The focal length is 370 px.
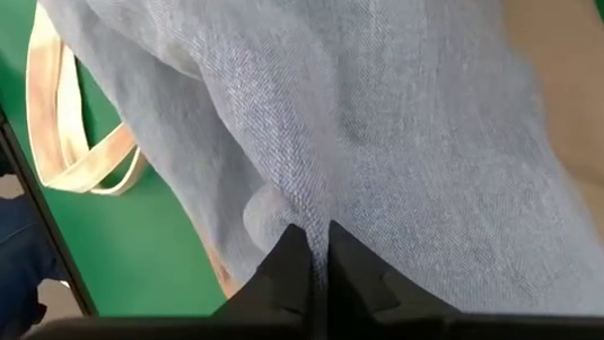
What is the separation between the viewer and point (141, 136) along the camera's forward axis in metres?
0.169

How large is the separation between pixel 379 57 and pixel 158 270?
0.877 feet

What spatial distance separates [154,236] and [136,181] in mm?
52

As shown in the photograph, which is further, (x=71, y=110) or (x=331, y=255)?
(x=71, y=110)

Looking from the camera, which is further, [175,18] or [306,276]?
[175,18]

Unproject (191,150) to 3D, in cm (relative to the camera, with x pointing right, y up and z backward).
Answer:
(-5.2, 0.9, -16.8)

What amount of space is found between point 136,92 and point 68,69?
0.206 metres

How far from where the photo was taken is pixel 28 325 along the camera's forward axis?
623mm

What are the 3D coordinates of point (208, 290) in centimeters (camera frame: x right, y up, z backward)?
(-8.3, -10.7, -31.7)

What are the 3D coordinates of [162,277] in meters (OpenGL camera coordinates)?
(-0.128, -0.098, -0.325)

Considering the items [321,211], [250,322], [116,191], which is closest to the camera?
[250,322]

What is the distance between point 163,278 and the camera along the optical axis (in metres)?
0.325

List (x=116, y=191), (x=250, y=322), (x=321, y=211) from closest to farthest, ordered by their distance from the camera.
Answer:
1. (x=250, y=322)
2. (x=321, y=211)
3. (x=116, y=191)

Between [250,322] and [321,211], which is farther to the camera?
[321,211]

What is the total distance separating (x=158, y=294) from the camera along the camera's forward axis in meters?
0.328

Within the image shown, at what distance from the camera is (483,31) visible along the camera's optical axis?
0.217 m

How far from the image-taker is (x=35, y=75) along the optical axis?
31.0cm

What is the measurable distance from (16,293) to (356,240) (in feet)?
2.267

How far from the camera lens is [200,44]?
124 mm

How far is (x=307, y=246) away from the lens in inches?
3.26

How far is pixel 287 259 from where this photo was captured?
76mm

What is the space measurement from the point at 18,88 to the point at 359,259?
39.7 centimetres
